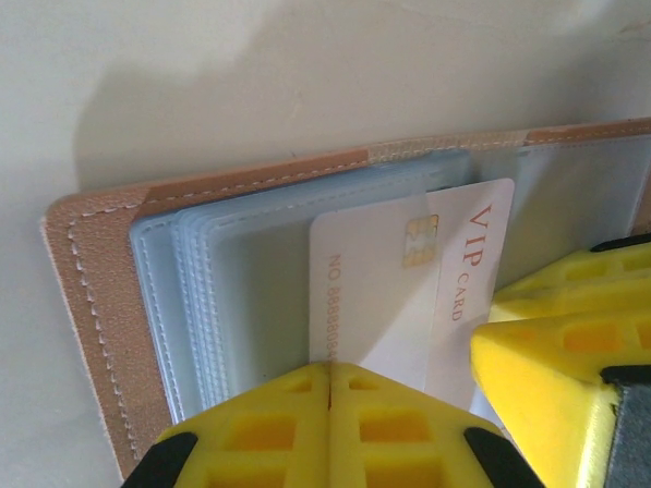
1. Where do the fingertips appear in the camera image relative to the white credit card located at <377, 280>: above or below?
Below.
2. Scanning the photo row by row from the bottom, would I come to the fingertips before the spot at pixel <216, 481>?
No.
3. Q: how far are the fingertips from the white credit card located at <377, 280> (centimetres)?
2.5 cm.
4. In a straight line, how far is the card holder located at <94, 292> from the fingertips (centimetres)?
5.2 cm.
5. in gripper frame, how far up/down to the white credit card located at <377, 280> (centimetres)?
Up: 2.2 cm.
